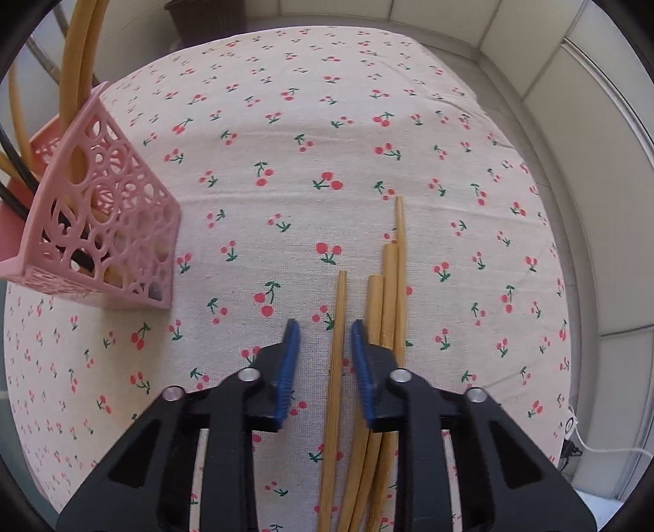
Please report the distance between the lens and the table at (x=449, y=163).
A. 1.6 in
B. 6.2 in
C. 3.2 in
B
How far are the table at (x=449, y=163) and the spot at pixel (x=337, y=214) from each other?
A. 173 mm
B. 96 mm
B
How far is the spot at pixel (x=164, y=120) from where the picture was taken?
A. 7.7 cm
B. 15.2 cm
B
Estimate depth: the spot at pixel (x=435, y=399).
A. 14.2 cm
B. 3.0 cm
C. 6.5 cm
C
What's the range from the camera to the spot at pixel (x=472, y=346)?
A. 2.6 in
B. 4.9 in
B
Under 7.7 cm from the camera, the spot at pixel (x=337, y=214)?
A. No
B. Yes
A
